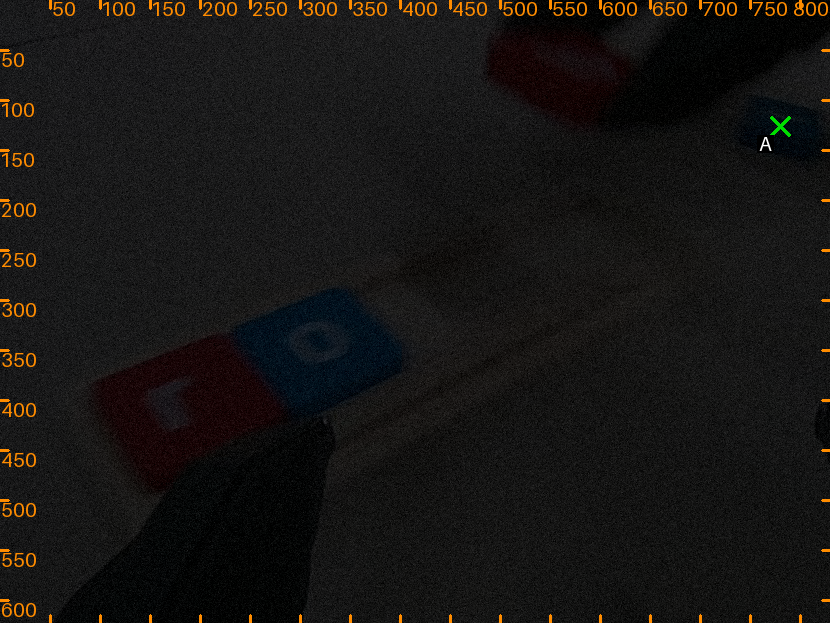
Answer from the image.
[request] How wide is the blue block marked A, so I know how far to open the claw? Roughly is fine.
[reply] About 32 mm
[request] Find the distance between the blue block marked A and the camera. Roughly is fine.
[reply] About 280 mm
